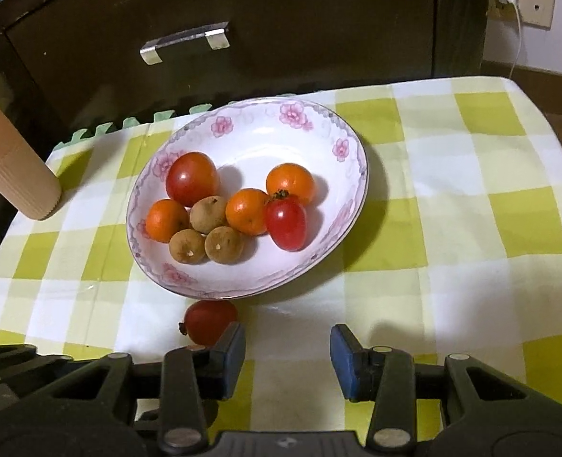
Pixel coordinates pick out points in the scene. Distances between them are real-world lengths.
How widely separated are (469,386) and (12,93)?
54.6 centimetres

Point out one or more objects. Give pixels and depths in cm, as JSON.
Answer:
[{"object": "metal handle", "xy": [186, 43], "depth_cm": 28.5}, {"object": "bowl", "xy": [331, 133], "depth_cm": 26.4}, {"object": "tomato", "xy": [210, 321], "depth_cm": 20.9}]

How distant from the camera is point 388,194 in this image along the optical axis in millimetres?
252

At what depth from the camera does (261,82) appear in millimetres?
335

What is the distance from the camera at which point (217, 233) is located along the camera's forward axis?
0.757 ft

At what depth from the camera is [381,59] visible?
0.964ft

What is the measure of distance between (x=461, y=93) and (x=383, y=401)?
30.4cm

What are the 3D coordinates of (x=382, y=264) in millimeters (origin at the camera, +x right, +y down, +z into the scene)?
(66, 23, 224)

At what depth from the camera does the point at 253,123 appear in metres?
0.301

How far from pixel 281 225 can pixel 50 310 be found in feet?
0.731

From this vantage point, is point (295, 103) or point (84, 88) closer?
point (295, 103)

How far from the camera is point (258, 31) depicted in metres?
0.287

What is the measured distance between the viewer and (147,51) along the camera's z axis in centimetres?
29.2

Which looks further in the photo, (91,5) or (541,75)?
(541,75)

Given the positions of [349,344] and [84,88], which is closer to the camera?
[349,344]

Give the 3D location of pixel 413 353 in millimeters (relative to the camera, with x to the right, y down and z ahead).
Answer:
(78, 72, 189)

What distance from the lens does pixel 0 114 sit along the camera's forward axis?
0.248 m

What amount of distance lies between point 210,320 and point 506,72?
77.6 cm
